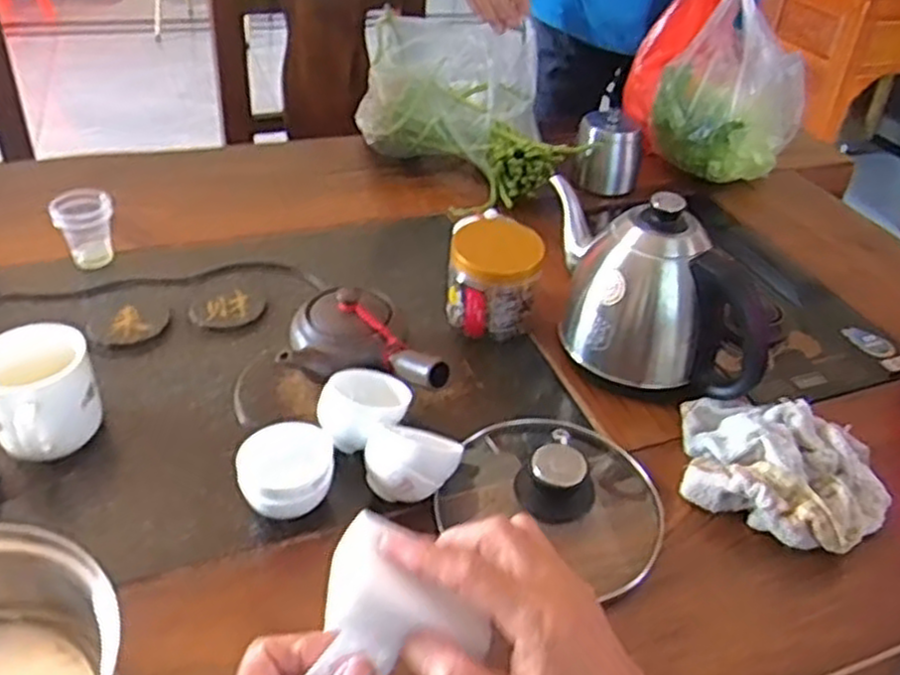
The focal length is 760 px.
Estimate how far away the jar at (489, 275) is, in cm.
72.4
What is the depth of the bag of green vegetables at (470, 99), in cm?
95.7
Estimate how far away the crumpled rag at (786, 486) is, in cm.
57.5
